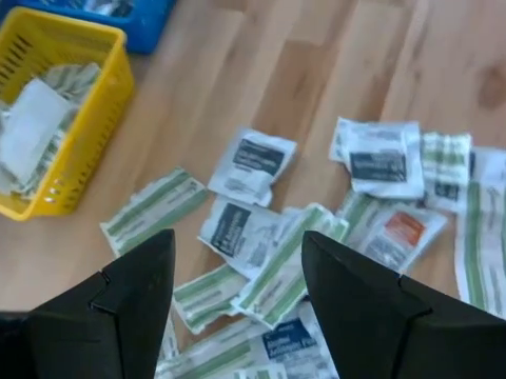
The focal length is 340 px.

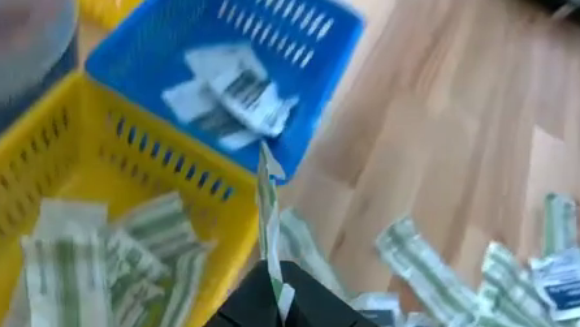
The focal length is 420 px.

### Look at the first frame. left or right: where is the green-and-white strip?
Left

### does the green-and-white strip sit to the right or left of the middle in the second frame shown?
Right

